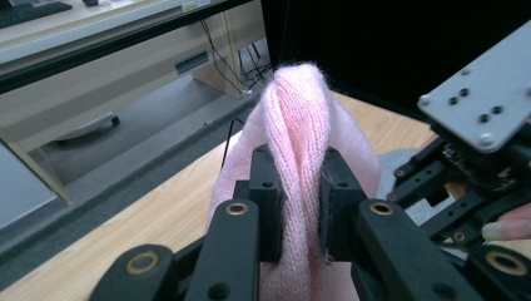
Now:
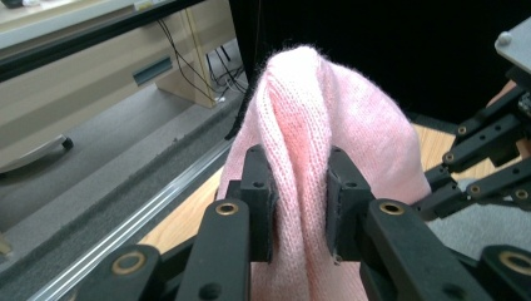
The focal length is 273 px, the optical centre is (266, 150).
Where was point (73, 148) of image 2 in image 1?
[119, 125]
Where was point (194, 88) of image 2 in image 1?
[226, 80]
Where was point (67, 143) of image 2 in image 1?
[115, 120]
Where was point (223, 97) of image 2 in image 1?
[250, 90]
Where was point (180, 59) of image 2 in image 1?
[216, 54]
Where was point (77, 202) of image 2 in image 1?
[121, 168]
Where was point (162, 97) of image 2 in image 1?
[196, 86]
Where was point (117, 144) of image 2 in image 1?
[155, 124]
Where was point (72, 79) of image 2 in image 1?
[127, 65]
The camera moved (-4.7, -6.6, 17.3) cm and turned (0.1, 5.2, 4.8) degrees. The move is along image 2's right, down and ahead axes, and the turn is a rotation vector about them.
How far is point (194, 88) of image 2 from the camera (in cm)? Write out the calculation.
Same point in image 1: (226, 80)
Lens distortion: small
Corrected for the turn = (226, 80) rotated by (-0.1, -5.2, -4.8) degrees = (194, 84)
Shift in y = 84 - 88 = -4 px, too small to triangulate
Depth by eye ≈ 163.1 cm
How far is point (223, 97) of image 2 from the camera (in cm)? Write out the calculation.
Same point in image 1: (250, 90)
Lens distortion: small
Corrected for the turn = (250, 90) rotated by (-0.1, -5.2, -4.8) degrees = (220, 92)
Shift in y = 92 - 97 = -5 px, too small to triangulate
Depth by eye ≈ 174.2 cm
